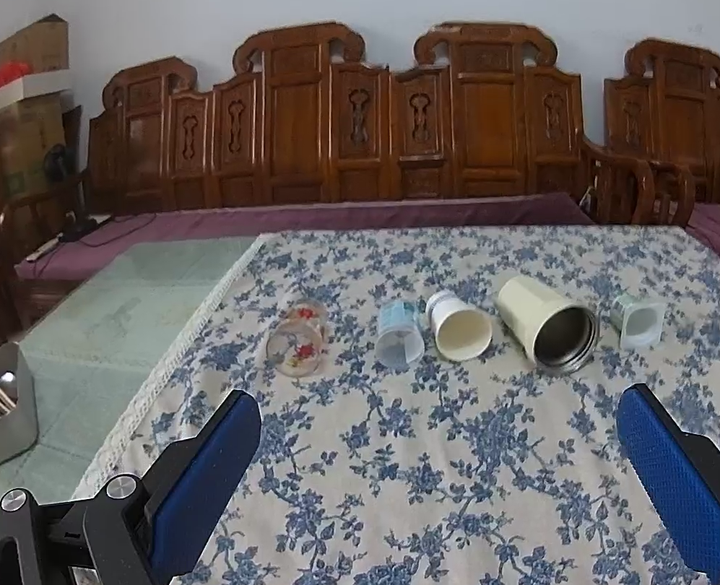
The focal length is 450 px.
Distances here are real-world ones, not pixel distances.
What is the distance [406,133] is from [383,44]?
0.362 meters

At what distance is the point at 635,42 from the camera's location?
1.264 metres

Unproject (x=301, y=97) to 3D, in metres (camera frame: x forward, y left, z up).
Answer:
(1.539, 0.239, 0.715)

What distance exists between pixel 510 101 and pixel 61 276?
1668 millimetres

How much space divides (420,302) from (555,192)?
1062 millimetres

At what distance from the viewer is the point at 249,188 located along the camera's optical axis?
164.4 cm

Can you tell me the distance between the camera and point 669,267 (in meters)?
0.686

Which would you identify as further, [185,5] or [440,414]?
[185,5]

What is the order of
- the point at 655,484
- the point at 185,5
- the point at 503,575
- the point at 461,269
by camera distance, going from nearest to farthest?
the point at 655,484
the point at 503,575
the point at 461,269
the point at 185,5

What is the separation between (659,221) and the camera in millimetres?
999

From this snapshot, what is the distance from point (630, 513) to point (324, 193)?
1.459m

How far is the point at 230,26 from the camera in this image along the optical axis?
150.5 cm

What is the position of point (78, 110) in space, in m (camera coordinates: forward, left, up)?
(1.732, 1.433, 0.840)

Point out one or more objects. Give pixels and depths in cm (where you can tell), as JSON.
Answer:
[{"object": "small pale green square cup", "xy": [638, 321], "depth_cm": 48.9}, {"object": "carved wooden bench", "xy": [368, 137], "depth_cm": 153.6}, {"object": "pale blue cup", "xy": [398, 336], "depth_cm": 52.4}, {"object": "white paper cup", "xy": [458, 326], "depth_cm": 52.3}, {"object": "clear flowered glass", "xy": [297, 343]}, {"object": "table", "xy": [440, 534], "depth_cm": 32.3}]

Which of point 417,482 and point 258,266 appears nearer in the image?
point 417,482

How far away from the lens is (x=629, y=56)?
1.273 m

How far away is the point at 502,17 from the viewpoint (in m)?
1.340

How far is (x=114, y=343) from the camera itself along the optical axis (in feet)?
2.096
